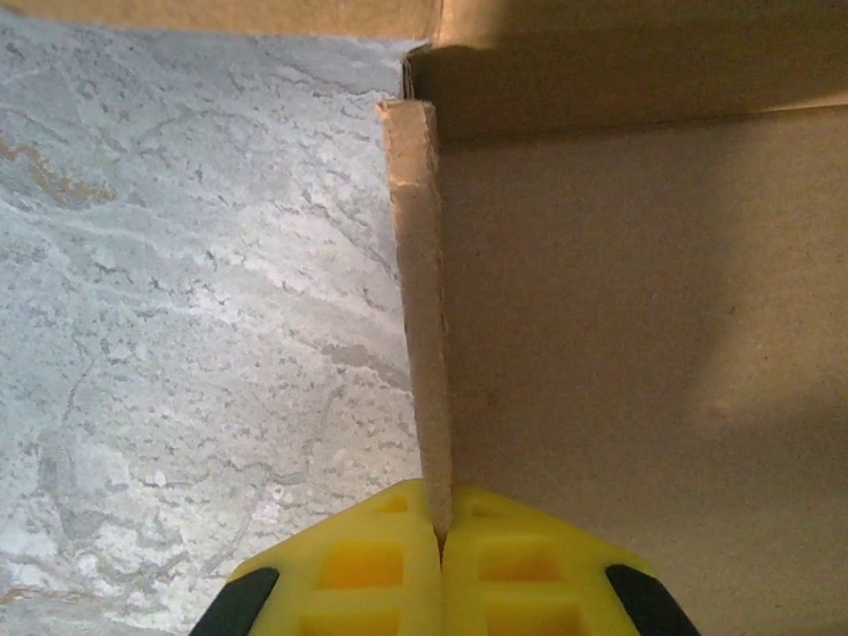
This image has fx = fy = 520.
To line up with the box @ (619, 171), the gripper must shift right.
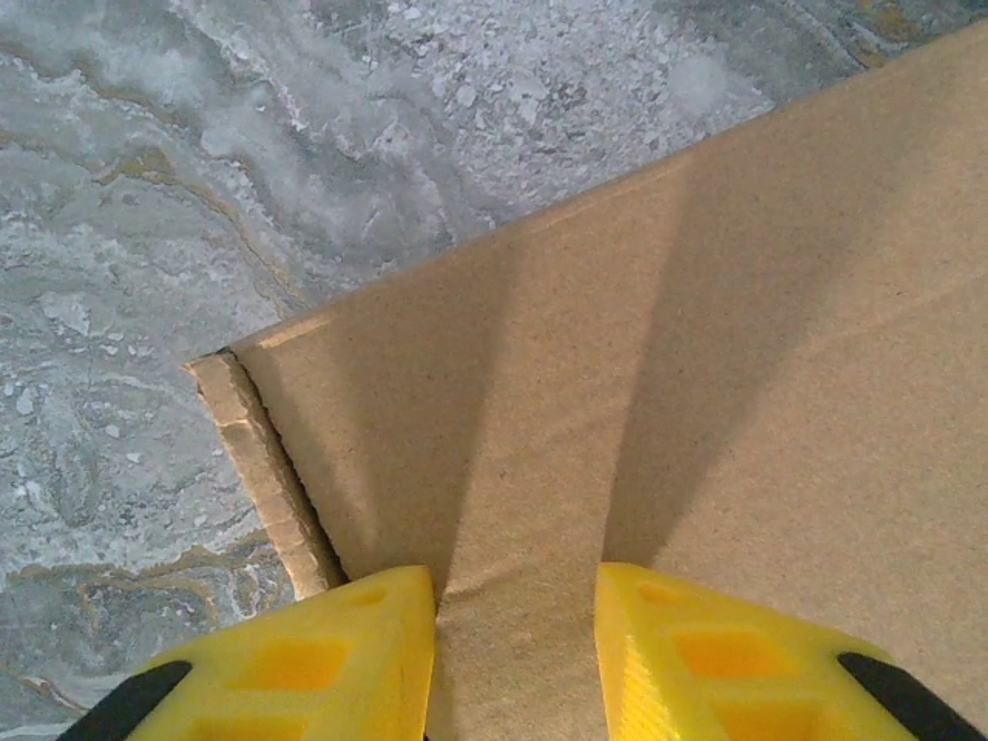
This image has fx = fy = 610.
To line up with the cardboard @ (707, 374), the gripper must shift right.
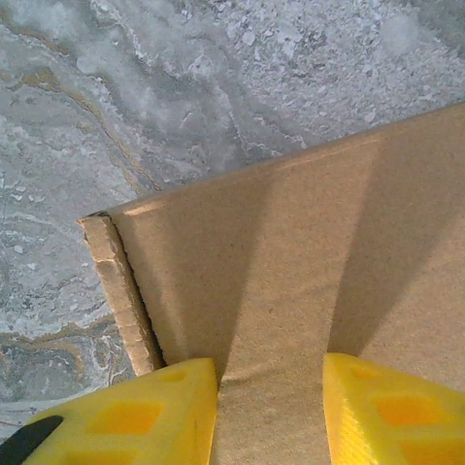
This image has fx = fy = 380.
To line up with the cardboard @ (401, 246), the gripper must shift right.
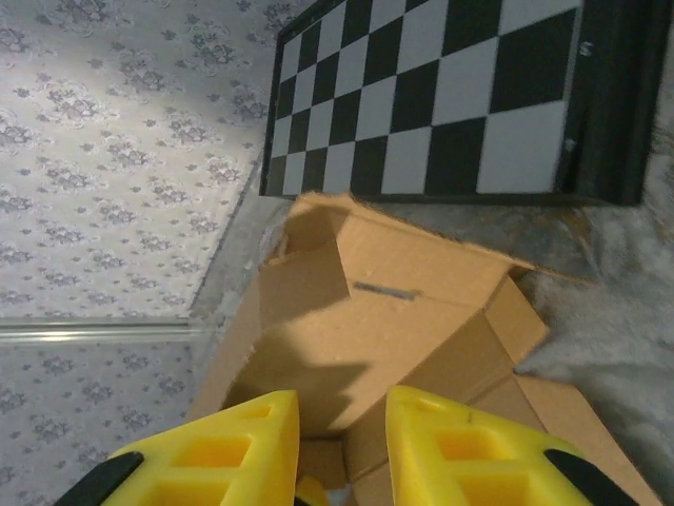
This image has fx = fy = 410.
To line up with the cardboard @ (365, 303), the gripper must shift right.
